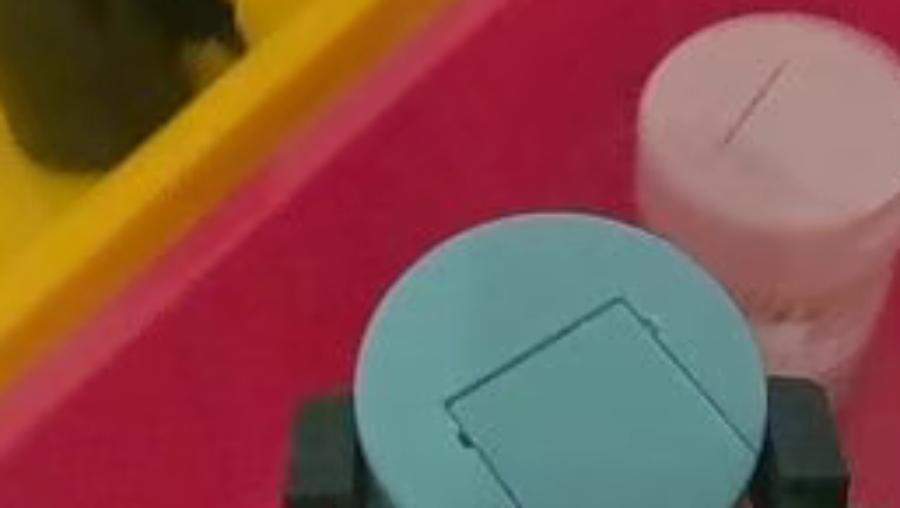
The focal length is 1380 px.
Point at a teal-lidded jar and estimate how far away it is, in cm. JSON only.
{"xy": [562, 425], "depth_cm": 15.6}
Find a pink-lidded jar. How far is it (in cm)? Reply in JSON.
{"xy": [782, 183], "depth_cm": 23.0}
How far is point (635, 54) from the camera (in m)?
0.328
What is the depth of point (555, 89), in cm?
30.5
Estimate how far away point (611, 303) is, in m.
0.164
